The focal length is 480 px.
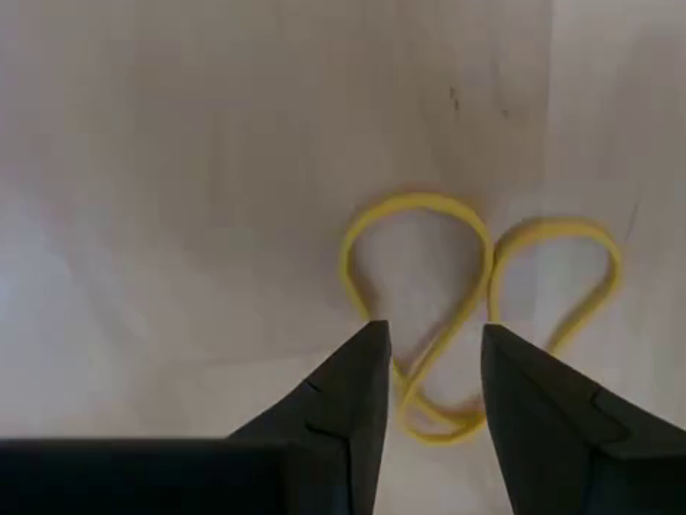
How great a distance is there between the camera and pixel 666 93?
0.279 feet

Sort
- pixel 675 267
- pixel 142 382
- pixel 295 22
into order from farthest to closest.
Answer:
1. pixel 142 382
2. pixel 675 267
3. pixel 295 22

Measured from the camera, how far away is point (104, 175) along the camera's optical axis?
0.098 metres

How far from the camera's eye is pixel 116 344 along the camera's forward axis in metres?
0.122

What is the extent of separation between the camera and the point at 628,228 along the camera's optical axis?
101 mm

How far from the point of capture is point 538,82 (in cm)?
8.5

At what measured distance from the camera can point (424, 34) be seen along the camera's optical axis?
82 mm

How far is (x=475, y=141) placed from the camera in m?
0.092

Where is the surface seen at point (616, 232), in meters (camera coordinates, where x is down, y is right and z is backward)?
(-0.006, 0.062, -0.101)

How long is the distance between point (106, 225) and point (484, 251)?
8.1cm

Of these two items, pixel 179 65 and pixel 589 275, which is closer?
pixel 179 65

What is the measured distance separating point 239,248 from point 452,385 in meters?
0.067

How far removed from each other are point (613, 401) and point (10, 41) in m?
0.113

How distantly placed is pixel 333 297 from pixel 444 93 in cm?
5.2

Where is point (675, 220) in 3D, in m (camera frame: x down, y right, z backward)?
(-0.008, 0.075, -0.099)

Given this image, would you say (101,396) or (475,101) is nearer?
(475,101)

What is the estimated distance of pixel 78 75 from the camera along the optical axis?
88 mm
